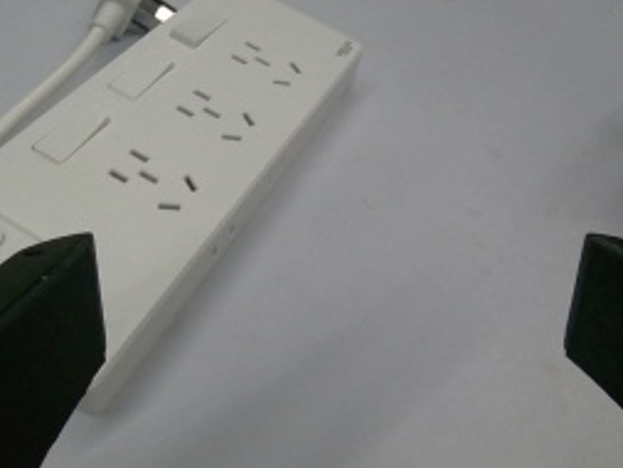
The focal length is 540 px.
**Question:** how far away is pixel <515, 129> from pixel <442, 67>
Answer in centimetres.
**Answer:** That's roughly 5.7 centimetres.

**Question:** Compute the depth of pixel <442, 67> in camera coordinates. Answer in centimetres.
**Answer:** About 32.4 centimetres.

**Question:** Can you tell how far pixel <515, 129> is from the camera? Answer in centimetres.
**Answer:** Somewhere near 31.0 centimetres.

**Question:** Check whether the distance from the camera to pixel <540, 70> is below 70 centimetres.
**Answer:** yes

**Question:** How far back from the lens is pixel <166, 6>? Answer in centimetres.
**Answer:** Around 28.1 centimetres.

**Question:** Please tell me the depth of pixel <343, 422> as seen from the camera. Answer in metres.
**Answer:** Roughly 0.193 metres.

